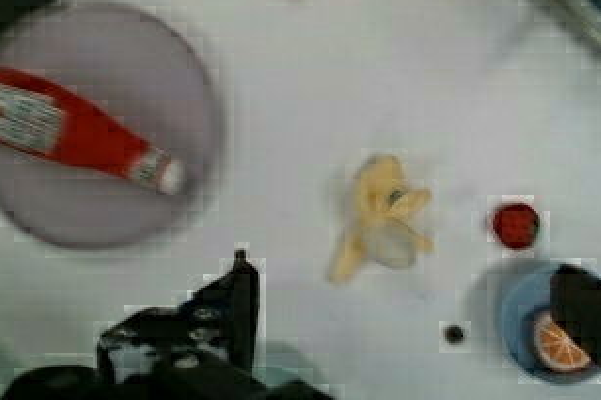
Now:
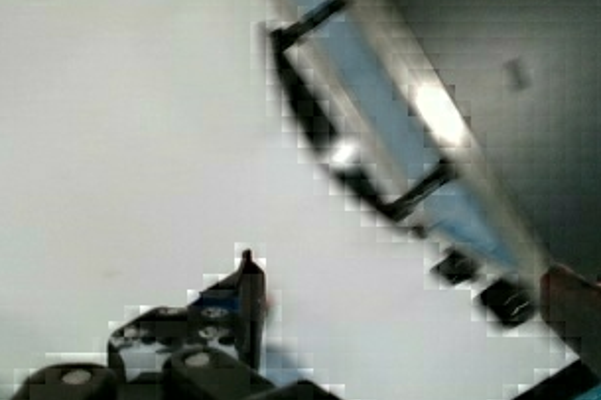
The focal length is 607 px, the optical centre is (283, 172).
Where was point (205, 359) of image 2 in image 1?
on the gripper
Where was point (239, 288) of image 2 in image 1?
on the gripper
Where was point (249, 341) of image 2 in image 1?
on the gripper
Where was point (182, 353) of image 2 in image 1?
on the gripper
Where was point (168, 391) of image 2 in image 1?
on the gripper
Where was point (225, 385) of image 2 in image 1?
on the gripper
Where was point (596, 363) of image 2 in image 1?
on the gripper
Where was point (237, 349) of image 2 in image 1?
on the gripper
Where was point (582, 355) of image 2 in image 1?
on the gripper
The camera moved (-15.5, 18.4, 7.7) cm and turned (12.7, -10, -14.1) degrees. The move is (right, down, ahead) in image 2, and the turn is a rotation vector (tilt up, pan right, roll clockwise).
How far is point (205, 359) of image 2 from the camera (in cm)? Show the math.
Same point in image 1: it moves with the camera, so can't triangulate
Depth ≈ 10.3 cm
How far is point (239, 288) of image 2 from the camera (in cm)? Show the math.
Same point in image 1: it moves with the camera, so can't triangulate
Depth ≈ 13.8 cm
